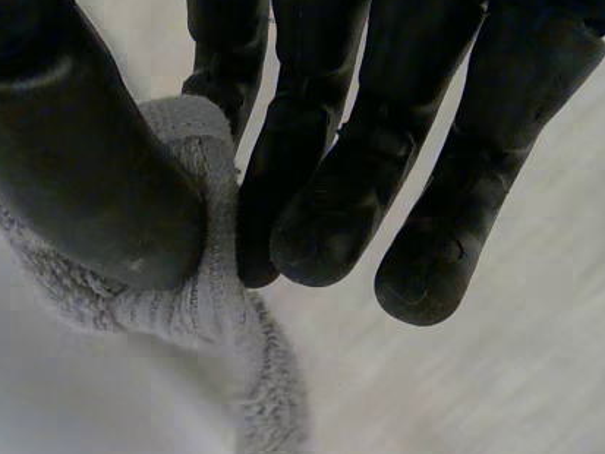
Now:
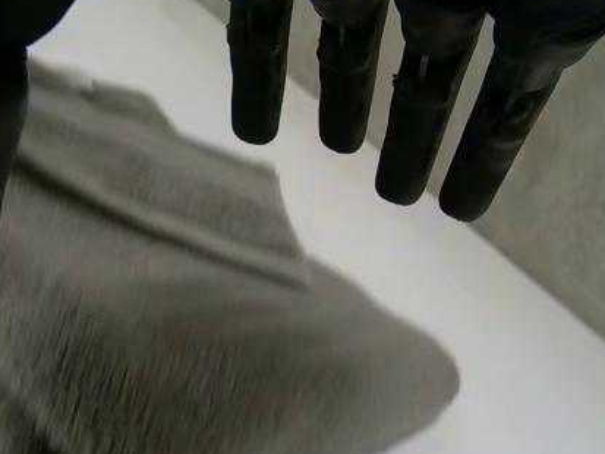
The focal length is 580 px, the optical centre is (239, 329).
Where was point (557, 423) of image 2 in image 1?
out of view
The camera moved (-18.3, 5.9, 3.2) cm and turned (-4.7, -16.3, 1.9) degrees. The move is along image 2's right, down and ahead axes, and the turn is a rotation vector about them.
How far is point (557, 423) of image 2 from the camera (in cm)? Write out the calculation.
In image 1: out of view, so can't triangulate
Estimated depth ≈ 43.2 cm
